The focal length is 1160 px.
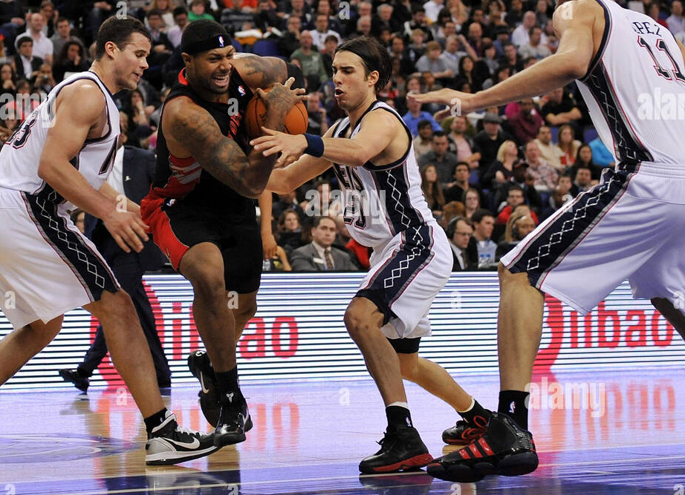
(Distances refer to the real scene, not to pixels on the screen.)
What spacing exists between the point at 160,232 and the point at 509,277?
178 centimetres

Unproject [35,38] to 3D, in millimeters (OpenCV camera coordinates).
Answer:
(-3302, -2252, 12477)

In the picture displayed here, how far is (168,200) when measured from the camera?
17.7 ft

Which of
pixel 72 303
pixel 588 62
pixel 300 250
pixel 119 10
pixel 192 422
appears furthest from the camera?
pixel 119 10

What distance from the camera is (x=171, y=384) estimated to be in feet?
29.8

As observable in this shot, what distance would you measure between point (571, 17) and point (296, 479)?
2.04m

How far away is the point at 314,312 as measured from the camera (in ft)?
32.2

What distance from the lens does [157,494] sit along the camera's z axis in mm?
4075

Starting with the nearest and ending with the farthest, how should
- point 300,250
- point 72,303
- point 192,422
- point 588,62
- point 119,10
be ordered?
point 588,62, point 72,303, point 192,422, point 300,250, point 119,10

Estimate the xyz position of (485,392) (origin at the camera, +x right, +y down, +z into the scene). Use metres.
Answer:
(1.04, 1.05, 8.41)

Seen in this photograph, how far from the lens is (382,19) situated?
49.1 ft

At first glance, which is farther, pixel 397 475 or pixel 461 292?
pixel 461 292

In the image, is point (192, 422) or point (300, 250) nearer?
point (192, 422)

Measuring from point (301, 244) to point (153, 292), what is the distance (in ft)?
5.62

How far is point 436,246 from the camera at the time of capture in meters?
5.12

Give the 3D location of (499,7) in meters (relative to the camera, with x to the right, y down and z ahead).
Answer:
(2.19, -3.35, 16.19)

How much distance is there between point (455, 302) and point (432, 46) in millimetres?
5129

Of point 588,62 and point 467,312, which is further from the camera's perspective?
point 467,312

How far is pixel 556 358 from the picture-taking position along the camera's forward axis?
10518 mm

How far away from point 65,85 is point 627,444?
10.1 ft

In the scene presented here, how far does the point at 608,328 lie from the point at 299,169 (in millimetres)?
6123

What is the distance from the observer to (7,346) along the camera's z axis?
531cm

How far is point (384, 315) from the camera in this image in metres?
4.87
